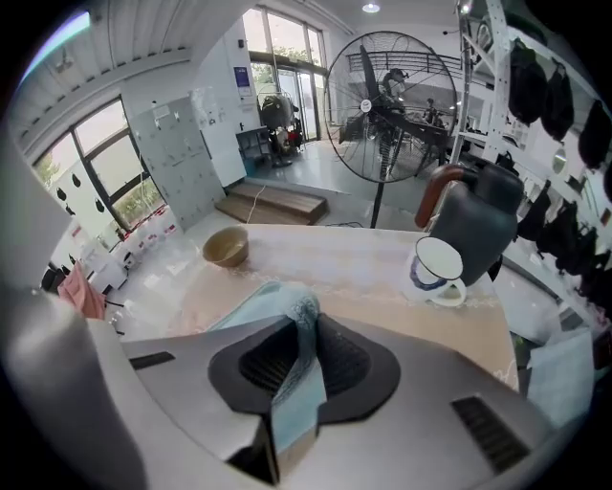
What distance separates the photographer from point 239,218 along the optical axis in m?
1.776

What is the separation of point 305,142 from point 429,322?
4846 millimetres

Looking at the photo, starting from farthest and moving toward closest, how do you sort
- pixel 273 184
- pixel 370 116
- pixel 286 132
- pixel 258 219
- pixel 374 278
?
pixel 286 132 > pixel 273 184 > pixel 258 219 > pixel 370 116 > pixel 374 278

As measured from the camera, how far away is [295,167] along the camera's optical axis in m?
2.351

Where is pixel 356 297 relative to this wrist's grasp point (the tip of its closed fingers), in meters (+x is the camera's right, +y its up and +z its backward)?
(0.088, -0.041, -0.127)

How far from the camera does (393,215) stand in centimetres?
127.6

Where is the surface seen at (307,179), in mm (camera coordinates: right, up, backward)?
(-22, 870, -1892)

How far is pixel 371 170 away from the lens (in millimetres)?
761

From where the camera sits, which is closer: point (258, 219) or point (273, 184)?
point (258, 219)

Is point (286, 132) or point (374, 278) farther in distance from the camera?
point (286, 132)

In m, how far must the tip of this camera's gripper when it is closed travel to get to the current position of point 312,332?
0.020

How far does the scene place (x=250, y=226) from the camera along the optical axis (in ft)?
1.370

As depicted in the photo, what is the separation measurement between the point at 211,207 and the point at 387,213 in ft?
8.555

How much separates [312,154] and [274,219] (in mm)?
2237

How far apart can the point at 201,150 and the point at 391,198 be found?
2.689 m

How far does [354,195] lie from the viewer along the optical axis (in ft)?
4.700

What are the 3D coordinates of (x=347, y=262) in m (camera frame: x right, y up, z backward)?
(0.079, -0.041, -0.287)

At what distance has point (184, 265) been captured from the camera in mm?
1427

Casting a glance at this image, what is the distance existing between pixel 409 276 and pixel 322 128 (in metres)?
5.382

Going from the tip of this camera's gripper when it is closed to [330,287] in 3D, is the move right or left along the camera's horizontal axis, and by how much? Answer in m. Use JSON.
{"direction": "right", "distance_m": 0.046}

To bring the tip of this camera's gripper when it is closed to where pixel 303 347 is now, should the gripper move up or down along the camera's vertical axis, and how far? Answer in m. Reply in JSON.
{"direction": "down", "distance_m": 0.029}

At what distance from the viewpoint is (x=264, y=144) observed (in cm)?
274.4

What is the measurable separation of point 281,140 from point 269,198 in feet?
6.920

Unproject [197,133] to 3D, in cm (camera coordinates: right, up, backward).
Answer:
(-165.7, 162.1, -150.9)

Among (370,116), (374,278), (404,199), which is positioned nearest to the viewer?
(374,278)

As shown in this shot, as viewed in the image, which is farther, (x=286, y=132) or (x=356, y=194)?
(x=286, y=132)

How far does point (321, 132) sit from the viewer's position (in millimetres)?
4102
